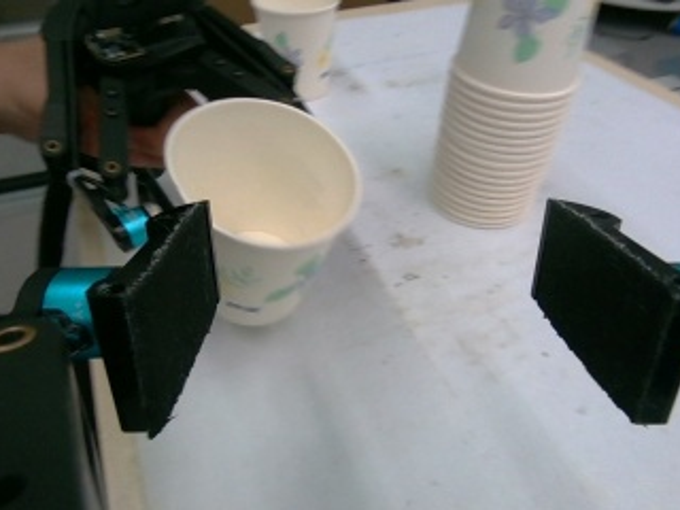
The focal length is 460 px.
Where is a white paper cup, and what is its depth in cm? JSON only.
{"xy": [523, 43], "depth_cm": 22.8}
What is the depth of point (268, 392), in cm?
22.1
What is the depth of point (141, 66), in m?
0.197
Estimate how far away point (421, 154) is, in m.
0.369
